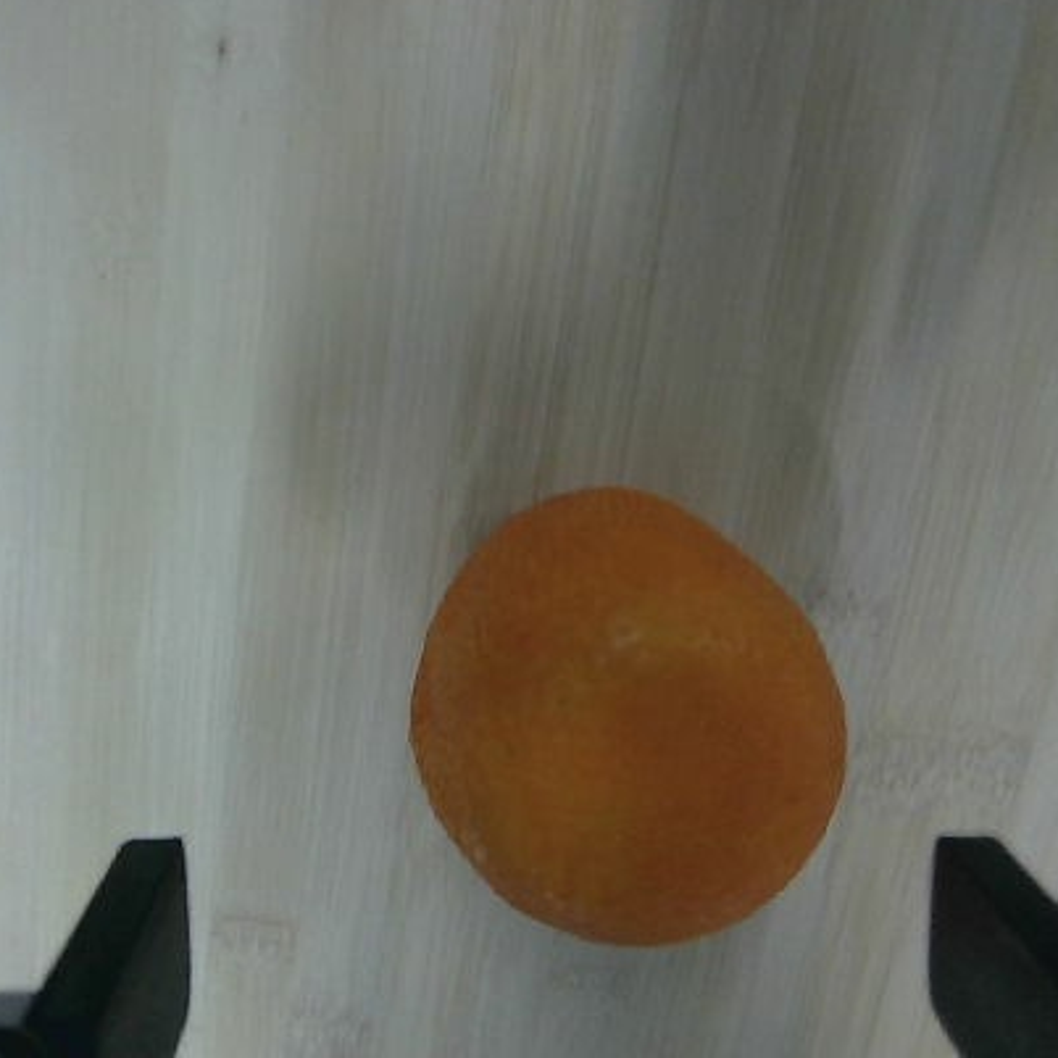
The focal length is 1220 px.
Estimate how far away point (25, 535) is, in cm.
24.8
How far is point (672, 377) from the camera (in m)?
0.241
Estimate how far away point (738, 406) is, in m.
0.242
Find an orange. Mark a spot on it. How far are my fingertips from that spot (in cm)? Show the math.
Where the fingertips would meet: pixel (549, 869), depth ≈ 16.0 cm
Orange: pixel (625, 714), depth ≈ 18.4 cm
Ahead = object depth - fingertip depth = 18.4 - 16.0 = 2.4 cm
Right of the fingertips ≈ 1.3 cm
Down from the fingertips ≈ -1.5 cm
Total distance = √(ahead² + right² + down²) = √(2.4² + 1.3² + (-1.5)²) = 3.1 cm
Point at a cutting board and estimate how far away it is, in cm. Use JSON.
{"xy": [264, 322], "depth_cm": 23.7}
